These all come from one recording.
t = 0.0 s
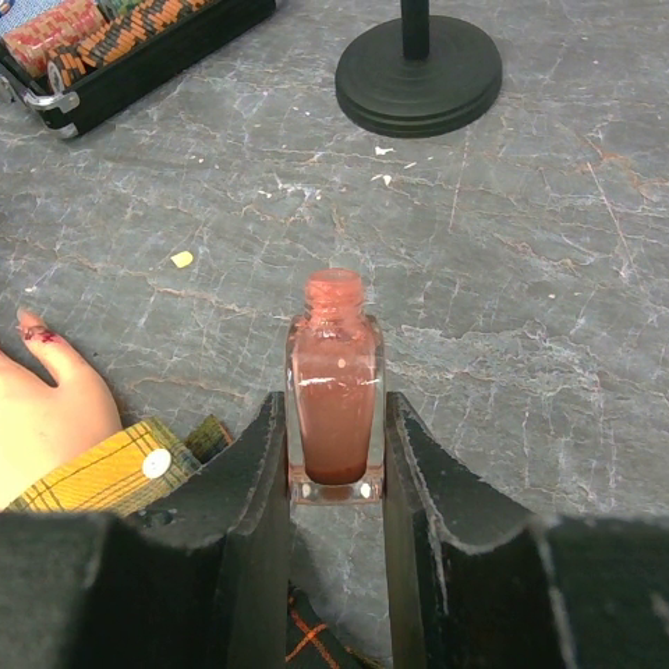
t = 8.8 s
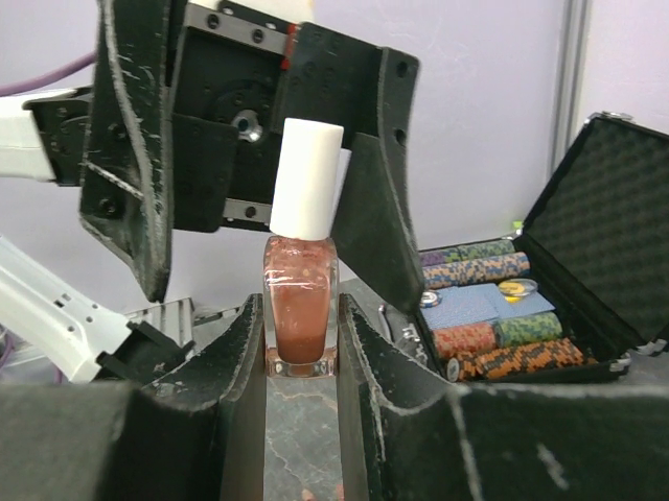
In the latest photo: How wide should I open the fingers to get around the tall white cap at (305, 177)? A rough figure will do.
About 17 mm.

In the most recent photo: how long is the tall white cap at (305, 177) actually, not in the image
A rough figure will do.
About 30 mm.

